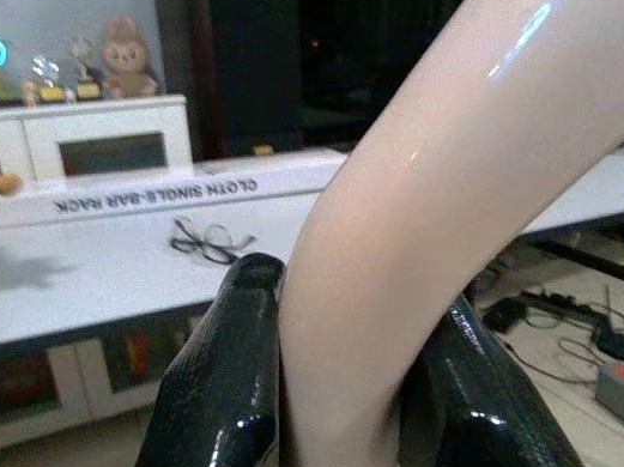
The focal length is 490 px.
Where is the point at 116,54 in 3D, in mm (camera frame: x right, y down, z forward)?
(-533, -489, 1274)

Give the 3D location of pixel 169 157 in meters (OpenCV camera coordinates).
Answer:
(-0.316, -0.169, 1.047)

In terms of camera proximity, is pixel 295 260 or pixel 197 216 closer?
pixel 295 260

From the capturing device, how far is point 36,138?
92.5 centimetres

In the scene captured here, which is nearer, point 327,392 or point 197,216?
point 327,392

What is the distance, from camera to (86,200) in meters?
0.753

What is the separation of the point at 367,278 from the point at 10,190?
50.0 cm

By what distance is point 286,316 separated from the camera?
6.8 cm

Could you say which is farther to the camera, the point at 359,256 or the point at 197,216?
the point at 197,216

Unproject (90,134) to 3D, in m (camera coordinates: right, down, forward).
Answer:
(-0.457, -0.204, 0.964)

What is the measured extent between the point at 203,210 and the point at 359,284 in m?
0.733

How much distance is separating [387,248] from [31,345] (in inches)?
17.52

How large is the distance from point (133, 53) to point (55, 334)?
107.7cm

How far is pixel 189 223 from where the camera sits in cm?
69.6

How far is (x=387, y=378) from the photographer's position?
6.6cm

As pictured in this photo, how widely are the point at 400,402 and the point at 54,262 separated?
1.968 feet

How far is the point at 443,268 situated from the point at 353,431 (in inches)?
1.05

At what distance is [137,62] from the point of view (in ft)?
4.232

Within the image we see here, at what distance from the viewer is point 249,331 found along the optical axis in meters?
0.063

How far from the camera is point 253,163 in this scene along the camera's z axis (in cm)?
84.9

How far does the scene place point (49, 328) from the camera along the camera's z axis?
1.383 feet
